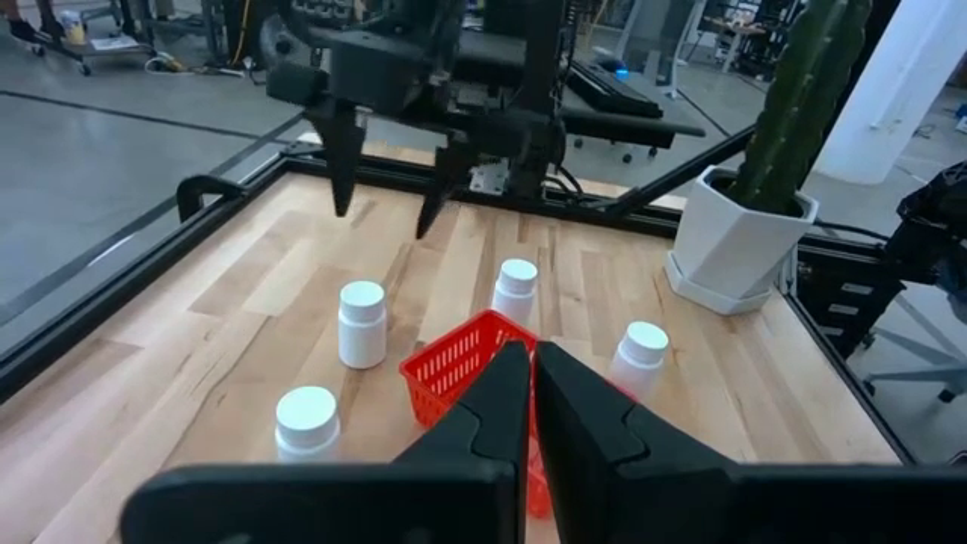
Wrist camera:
Taking the camera as the origin, where is the bottle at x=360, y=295? Express it as x, y, z in centimetres along x right, y down, z forward. Answer: -10.6, 1.6, 40.6
